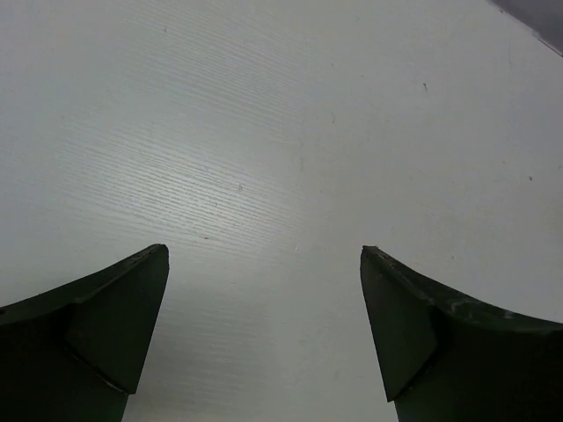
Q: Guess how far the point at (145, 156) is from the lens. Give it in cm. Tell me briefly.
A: That's 26.9 cm.
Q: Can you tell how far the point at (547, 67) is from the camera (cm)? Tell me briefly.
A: Estimated at 50.1 cm.
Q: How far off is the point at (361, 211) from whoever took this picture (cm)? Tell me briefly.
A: Roughly 34.3 cm from the viewpoint.
